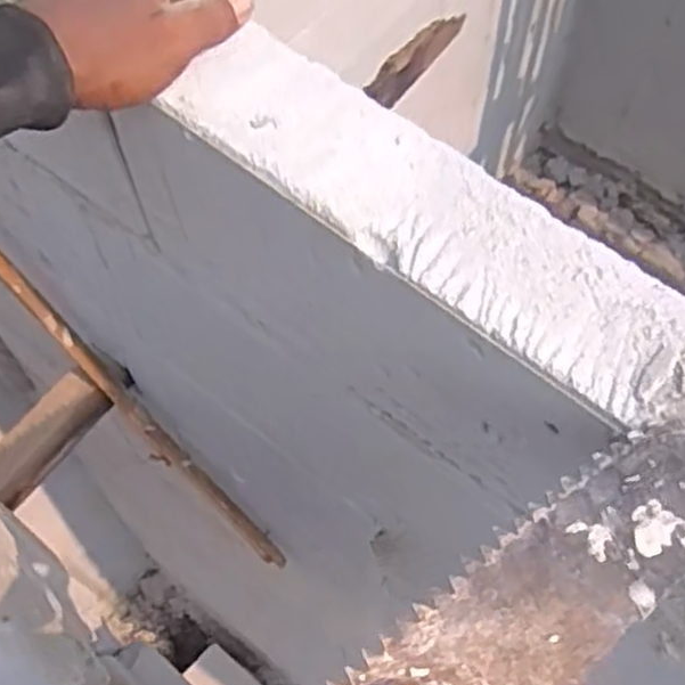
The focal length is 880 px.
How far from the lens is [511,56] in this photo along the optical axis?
2.83m

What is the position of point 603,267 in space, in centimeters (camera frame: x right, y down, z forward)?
(13.0, -3.4, 45.2)

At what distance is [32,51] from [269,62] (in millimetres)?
124

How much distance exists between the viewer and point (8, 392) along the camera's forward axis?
1617 mm

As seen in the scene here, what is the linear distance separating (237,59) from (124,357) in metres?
0.53

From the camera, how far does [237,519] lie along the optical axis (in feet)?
3.64

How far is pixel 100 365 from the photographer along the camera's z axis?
1.01 m

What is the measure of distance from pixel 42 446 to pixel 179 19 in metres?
0.63

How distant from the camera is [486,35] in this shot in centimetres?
251.0

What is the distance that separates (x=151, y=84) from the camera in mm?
500

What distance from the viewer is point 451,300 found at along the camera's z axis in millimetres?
448

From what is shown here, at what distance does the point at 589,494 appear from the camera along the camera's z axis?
1.265 ft

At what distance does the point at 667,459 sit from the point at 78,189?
50.6 cm

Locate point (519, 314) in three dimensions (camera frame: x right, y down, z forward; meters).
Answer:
(0.086, -0.011, 0.439)

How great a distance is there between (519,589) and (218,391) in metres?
0.53

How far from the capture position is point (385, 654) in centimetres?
34.8

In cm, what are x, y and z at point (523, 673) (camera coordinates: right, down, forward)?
(7.4, 13.5, 34.0)
